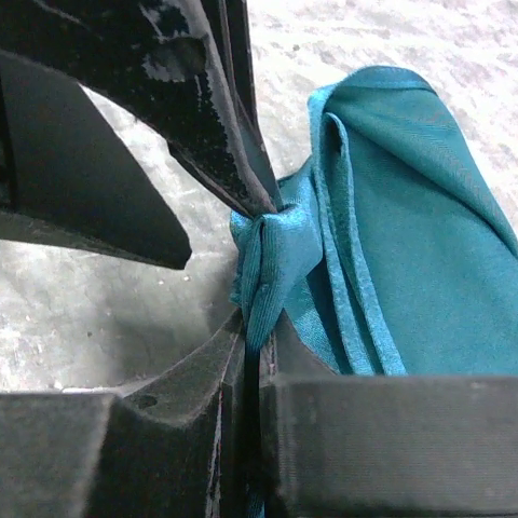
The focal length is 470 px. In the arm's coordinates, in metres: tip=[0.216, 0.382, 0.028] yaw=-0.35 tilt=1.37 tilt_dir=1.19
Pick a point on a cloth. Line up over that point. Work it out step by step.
Cloth: at (383, 258)
Where the gripper would land: (261, 315)
Offset right in the picture ≈ 0.048 m
Offset up in the picture ≈ 0.030 m
Picture right, in the arm's axes = (cos(yaw), sin(yaw)) = (cos(-0.35), sin(-0.35)) = (0.939, -0.343)
Picture up, in the arm's axes = (-sin(yaw), cos(yaw)) = (0.343, 0.939)
Move = offset right × picture right + offset up × picture up = 0.048 × (0.939, -0.343) + 0.030 × (0.343, 0.939) = (0.055, 0.012) m
New position = tip + move = (0.216, 0.382) + (0.055, 0.012) = (0.271, 0.394) m
Distance to move = √(0.055² + 0.012²) = 0.056 m
Lined up before moving (within 0.02 m)? 0.056 ≥ 0.02, so no
